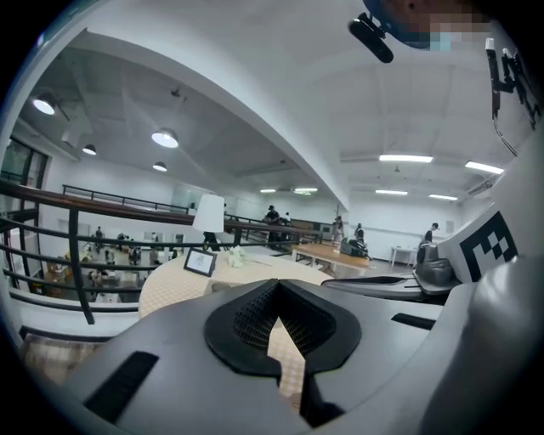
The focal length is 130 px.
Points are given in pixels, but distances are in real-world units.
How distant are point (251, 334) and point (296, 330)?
0.033m

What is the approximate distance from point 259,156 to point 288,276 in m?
4.044

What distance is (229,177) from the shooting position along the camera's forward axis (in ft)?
18.673

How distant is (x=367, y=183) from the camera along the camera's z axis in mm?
4598

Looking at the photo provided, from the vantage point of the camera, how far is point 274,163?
4.299m

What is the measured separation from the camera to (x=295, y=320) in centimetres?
7.6

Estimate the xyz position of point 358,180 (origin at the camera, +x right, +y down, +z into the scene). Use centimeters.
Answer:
(334.4, -147.9, 461.2)

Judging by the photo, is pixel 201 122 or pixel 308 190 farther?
pixel 308 190

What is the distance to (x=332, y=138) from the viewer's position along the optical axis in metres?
3.011

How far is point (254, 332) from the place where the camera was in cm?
6.5

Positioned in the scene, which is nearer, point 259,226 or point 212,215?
point 212,215

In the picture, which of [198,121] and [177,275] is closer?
[177,275]

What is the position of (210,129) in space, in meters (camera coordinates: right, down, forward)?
(-1.677, -2.263, 2.757)

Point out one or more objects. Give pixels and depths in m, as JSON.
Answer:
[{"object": "white lamp", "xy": [208, 214], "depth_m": 0.546}]

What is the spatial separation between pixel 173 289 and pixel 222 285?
20.8 centimetres

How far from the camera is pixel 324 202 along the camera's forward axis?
5468 mm

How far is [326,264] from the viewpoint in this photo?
9.792ft

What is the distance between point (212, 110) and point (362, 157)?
4115 millimetres
